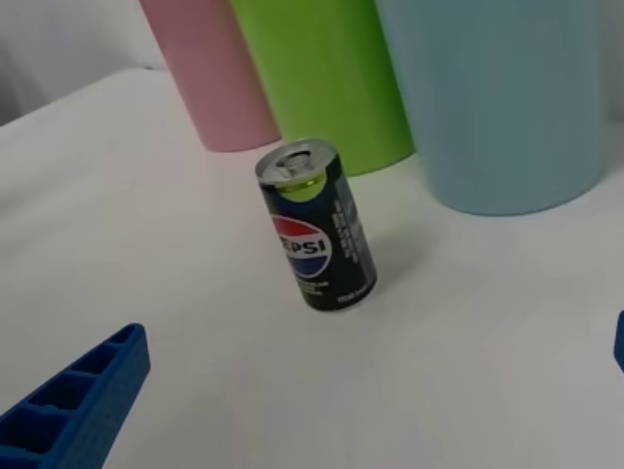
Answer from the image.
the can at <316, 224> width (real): 2.0 inches
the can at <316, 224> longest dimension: 4.4 inches
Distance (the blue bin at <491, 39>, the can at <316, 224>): 6.3 inches
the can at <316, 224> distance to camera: 15.0 inches
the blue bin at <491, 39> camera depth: 15.9 inches
